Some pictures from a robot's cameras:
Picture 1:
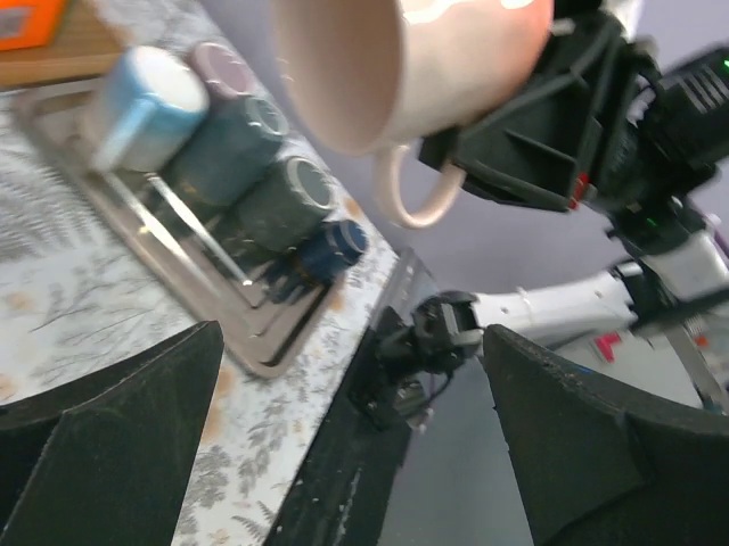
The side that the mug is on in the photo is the left.
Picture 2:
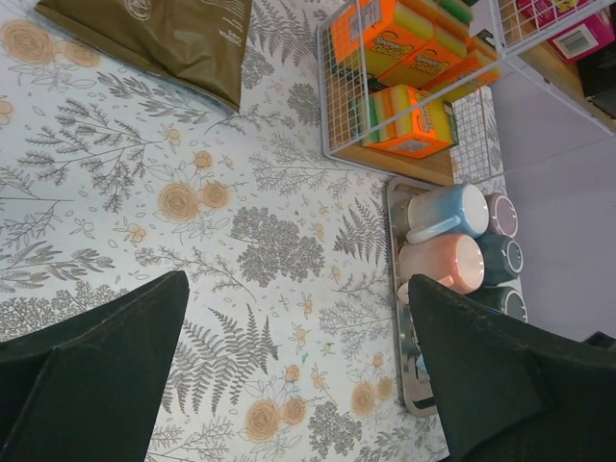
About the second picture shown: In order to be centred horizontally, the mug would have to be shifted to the left.
